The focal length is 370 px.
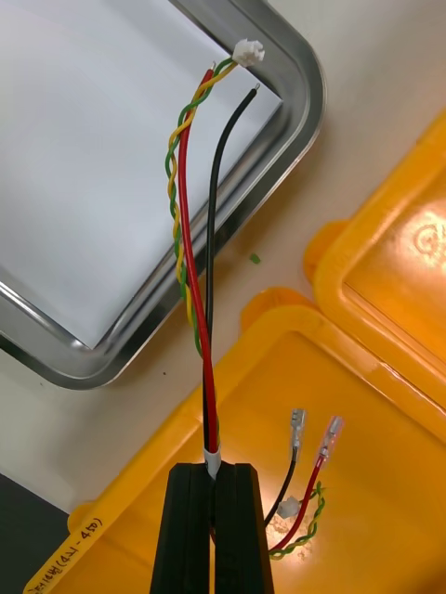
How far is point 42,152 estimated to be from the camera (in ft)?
0.770

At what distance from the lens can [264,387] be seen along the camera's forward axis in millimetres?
278

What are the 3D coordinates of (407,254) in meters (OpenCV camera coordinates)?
(0.130, -0.028, 0.246)

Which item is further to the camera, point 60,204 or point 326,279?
point 60,204

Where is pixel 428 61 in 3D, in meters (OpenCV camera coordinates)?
(0.125, -0.138, 0.213)

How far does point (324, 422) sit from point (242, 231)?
16.1 centimetres

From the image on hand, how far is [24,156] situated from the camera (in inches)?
9.27

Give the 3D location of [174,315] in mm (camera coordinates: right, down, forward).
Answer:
(-30, 13, 268)

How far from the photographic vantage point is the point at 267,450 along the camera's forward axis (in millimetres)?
294

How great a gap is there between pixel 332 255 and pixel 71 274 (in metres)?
0.176

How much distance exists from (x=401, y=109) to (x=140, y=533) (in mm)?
386

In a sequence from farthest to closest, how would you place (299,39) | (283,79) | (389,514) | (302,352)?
1. (389,514)
2. (302,352)
3. (283,79)
4. (299,39)

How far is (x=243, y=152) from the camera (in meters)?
0.230

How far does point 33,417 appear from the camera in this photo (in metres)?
0.299

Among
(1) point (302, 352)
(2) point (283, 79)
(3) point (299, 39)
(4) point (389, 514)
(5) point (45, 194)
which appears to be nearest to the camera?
(3) point (299, 39)

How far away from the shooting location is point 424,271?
0.249 metres

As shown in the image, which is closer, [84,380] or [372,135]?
[372,135]

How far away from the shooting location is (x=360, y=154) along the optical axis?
0.230 metres

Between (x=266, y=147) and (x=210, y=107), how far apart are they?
0.138 ft

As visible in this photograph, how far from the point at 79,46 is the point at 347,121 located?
168 millimetres

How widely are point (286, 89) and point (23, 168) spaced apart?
0.173 metres

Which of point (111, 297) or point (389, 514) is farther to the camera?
point (389, 514)

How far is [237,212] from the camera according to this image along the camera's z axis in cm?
21.6
